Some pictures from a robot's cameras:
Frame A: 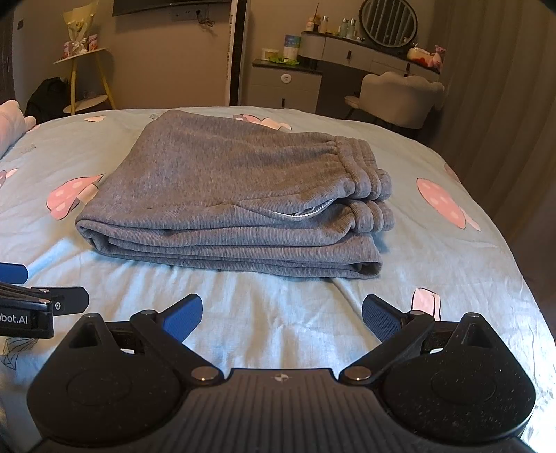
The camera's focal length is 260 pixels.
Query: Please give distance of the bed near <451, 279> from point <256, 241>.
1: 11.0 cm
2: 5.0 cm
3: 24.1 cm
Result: 3
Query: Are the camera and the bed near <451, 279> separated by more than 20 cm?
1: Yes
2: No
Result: 1
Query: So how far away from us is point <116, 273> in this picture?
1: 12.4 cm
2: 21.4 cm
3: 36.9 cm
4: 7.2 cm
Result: 2
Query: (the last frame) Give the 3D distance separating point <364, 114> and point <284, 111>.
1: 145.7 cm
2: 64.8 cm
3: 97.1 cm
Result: 3
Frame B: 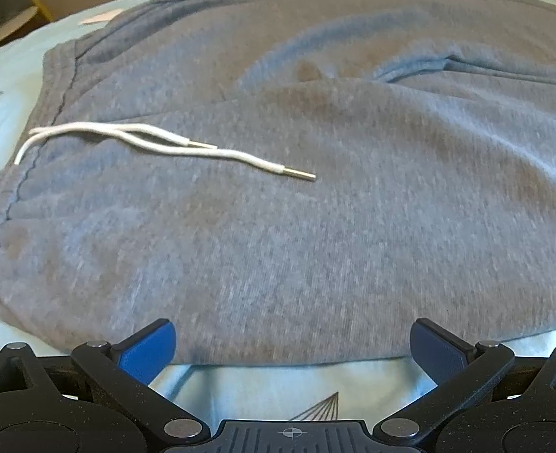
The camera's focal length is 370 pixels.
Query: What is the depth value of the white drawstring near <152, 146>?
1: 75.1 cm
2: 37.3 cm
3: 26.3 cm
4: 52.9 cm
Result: 3
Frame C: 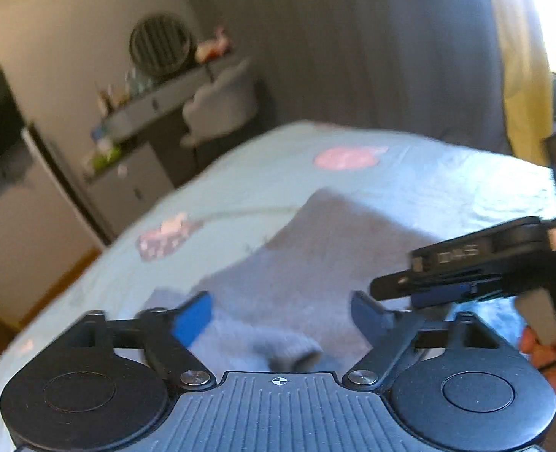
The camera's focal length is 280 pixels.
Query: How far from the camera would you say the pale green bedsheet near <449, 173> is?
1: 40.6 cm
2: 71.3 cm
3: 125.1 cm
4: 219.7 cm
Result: 1
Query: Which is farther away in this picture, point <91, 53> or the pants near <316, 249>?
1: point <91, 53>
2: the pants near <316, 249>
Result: 1
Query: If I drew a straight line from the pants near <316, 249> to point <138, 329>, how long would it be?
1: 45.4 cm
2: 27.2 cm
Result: 2
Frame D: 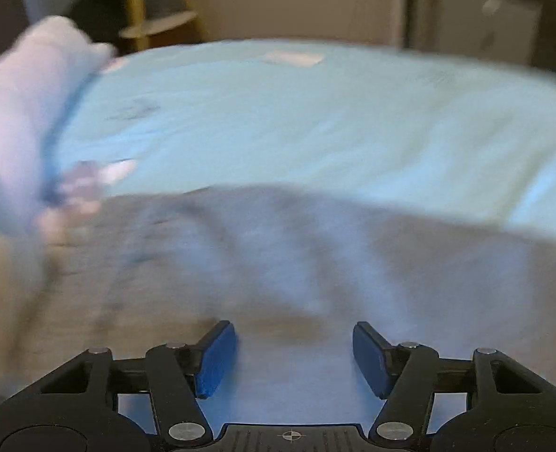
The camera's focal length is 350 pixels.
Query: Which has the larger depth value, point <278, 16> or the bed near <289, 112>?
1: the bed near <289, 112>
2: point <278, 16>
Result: 2
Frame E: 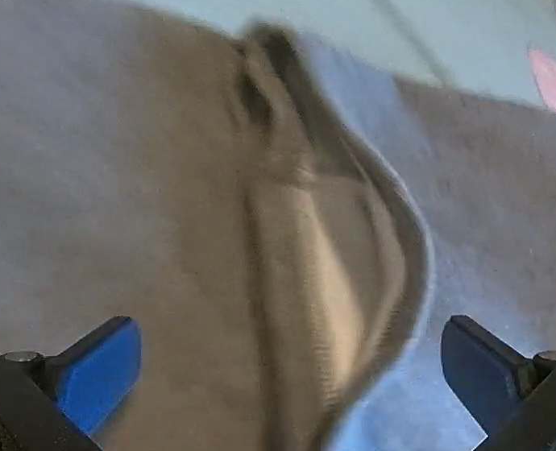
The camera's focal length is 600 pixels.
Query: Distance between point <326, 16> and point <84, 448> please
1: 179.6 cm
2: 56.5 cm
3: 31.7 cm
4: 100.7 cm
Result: 3
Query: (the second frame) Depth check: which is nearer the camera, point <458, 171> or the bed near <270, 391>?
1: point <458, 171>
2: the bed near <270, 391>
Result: 2
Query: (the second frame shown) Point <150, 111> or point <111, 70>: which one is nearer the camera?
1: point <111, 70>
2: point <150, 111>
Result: 2
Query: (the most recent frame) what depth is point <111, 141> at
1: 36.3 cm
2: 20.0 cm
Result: 2
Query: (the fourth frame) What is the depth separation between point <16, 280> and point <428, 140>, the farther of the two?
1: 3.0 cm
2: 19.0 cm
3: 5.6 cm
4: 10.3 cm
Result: 4
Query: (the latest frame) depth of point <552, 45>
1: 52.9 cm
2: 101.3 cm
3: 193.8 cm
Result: 1
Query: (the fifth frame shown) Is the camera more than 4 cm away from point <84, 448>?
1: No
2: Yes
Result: 2
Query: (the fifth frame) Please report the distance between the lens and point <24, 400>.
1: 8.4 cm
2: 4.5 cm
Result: 1
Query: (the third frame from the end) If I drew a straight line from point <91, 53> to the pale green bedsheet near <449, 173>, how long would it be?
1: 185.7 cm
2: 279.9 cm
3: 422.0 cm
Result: 1
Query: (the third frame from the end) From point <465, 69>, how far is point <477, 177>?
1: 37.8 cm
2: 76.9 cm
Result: 2
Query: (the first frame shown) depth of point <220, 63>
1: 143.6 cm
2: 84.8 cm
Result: 1
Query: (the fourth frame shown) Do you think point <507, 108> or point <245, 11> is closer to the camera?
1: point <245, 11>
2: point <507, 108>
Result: 2
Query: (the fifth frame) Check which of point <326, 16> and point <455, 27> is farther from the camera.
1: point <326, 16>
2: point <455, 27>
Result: 2
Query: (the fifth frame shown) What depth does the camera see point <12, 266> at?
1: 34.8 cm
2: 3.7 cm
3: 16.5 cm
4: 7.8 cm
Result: 3
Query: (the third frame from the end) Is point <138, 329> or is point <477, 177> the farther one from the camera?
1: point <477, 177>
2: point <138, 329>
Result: 1
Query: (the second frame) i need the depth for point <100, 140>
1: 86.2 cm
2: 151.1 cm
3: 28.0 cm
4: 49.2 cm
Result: 3
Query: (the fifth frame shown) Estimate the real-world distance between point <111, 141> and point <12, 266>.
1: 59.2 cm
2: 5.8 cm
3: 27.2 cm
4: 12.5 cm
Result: 2
